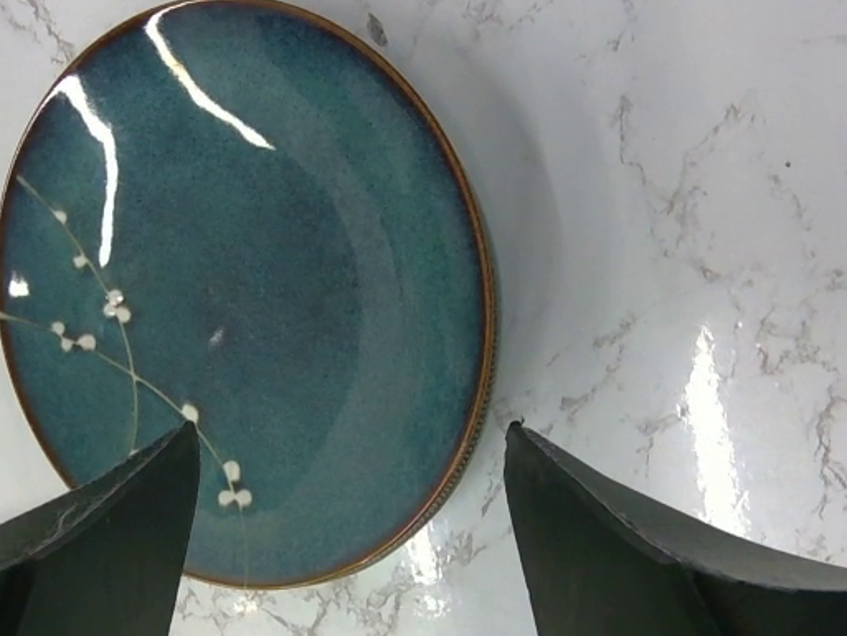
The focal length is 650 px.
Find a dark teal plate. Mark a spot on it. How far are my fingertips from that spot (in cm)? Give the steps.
Where the fingertips would meet: pixel (350, 443), depth ~ 14.9 cm
Dark teal plate: pixel (241, 248), depth ~ 24.9 cm
Ahead = object depth - fingertip depth = 24.9 - 14.9 = 10.0 cm
Right of the fingertips ~ -4.3 cm
Down from the fingertips ~ -6.1 cm
Straight-line distance = sqrt(ahead**2 + right**2 + down**2) = sqrt(10.0**2 + (-4.3)**2 + (-6.1)**2) = 12.5 cm
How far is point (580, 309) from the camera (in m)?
0.221
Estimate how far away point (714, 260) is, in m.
0.203
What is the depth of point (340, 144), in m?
0.219
